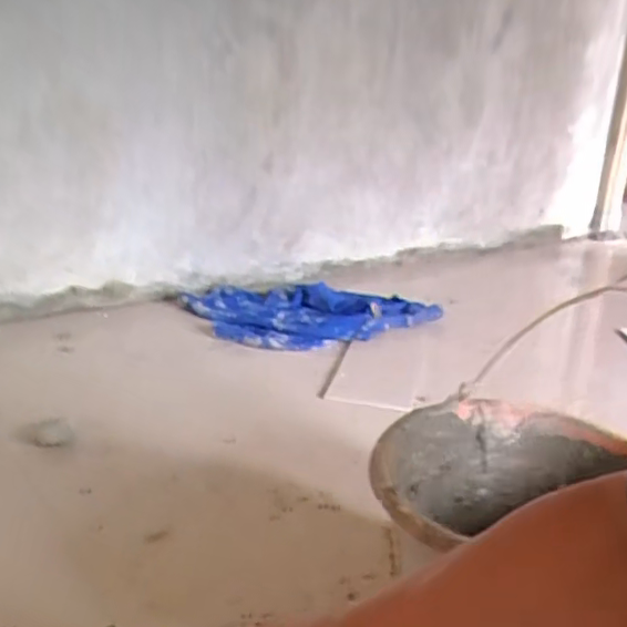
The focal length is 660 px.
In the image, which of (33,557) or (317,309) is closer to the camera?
(33,557)

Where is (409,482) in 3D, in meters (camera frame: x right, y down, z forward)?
(0.096, 0.170, 0.661)

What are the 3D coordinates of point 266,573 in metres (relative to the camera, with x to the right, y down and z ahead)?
(-0.051, 0.280, 0.711)

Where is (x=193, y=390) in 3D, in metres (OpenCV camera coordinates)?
(-0.225, 0.144, 1.232)

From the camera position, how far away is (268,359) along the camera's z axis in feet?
4.401

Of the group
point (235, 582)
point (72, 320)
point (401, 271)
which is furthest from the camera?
point (401, 271)

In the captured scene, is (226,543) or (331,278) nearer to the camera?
(226,543)

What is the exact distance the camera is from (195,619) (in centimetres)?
64.8

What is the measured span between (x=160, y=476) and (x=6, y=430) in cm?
25.7

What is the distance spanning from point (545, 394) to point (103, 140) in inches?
45.79

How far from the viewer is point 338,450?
1018mm

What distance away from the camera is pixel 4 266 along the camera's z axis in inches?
55.22

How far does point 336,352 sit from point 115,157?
676 mm

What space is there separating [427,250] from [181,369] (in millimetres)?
1158

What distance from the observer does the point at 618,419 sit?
4.663ft

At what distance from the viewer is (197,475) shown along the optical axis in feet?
2.975

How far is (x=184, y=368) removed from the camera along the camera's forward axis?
1.316 meters

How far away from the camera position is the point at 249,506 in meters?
0.841

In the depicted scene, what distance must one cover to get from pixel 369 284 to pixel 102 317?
984 millimetres

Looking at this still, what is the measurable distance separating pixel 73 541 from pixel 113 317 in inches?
30.31

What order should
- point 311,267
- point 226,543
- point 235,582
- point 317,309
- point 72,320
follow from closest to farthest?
point 235,582, point 226,543, point 72,320, point 317,309, point 311,267

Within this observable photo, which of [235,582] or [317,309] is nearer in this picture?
[235,582]

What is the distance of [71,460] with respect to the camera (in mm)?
902
